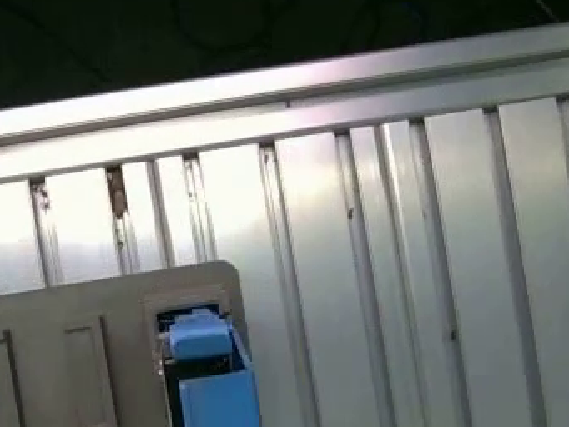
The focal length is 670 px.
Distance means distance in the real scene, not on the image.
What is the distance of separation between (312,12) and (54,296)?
1014 millimetres

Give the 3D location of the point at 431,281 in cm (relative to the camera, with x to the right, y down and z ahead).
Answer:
(7.6, 3.6, 35.8)

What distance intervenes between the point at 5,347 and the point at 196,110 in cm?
15.5

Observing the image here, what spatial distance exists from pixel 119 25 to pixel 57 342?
970 millimetres

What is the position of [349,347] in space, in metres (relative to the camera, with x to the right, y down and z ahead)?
(0.034, 0.070, 0.348)

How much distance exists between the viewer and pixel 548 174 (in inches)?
14.59

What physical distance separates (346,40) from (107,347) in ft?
3.341

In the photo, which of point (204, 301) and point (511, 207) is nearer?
point (204, 301)

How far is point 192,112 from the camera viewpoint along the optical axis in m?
0.352

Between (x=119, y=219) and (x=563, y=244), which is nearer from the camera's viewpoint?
(x=119, y=219)

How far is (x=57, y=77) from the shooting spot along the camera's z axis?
3.811 ft

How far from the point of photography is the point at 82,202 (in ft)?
1.094

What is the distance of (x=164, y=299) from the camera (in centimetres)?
31.6

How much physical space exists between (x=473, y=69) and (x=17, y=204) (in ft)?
0.818

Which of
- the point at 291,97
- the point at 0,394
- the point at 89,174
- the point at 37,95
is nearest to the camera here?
the point at 0,394

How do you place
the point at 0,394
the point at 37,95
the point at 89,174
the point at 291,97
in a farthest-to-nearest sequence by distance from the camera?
the point at 37,95, the point at 291,97, the point at 89,174, the point at 0,394

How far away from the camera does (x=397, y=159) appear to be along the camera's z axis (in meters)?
0.360

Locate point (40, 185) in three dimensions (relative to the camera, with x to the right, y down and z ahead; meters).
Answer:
(-0.127, -0.015, 0.338)

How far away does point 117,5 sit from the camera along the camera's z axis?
1184mm

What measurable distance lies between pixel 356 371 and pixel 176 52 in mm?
952

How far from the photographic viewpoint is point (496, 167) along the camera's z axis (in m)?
0.369

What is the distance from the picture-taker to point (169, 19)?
1.196 meters

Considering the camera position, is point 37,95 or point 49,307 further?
point 37,95
